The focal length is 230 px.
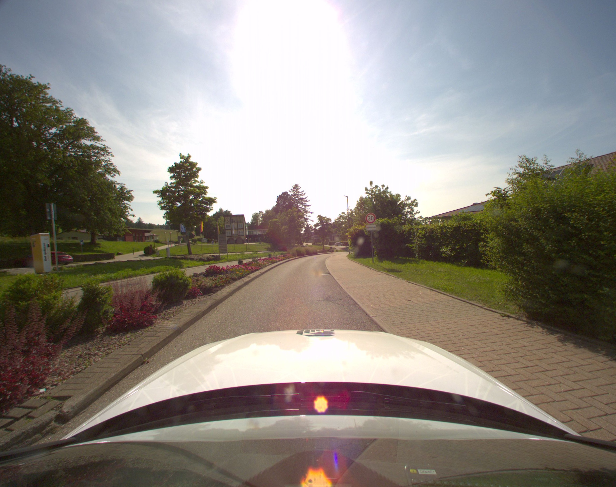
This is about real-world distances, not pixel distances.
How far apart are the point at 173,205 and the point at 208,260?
6.37 metres

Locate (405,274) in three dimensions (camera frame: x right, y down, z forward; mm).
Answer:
(3696, 1251, 9168)

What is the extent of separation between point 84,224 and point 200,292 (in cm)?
3898

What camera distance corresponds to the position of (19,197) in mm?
22708

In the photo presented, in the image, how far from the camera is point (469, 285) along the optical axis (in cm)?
640

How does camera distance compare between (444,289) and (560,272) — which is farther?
(444,289)

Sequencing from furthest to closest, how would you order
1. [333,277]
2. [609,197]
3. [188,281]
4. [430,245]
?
[430,245] → [333,277] → [188,281] → [609,197]

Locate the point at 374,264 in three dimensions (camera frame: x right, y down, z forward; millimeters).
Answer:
(3488, 1230, 12954)

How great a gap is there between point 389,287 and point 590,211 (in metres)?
4.92

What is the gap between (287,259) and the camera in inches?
929

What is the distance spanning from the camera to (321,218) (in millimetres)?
60106

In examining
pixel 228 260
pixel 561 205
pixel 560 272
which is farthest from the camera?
pixel 228 260

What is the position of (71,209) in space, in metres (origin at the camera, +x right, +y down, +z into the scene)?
(-31.03, -4.15, 29.74)

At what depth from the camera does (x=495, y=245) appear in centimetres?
414

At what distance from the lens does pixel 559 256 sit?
3143 mm

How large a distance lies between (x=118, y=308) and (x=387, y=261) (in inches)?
493

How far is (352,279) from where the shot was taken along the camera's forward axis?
9.55 m

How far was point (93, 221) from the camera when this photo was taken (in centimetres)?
2863

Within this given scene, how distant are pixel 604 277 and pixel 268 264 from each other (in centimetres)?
1528

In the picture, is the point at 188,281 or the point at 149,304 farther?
the point at 188,281

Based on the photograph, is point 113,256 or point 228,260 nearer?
point 228,260

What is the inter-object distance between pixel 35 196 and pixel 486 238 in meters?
41.1

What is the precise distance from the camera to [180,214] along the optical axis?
21331 millimetres
